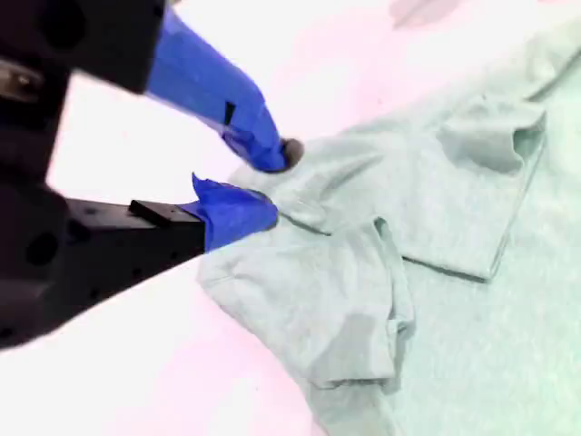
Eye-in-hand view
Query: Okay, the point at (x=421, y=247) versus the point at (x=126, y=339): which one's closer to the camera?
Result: point at (x=421, y=247)
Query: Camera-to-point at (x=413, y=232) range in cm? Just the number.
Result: 13.5
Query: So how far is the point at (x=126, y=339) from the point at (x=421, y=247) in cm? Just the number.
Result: 18.1
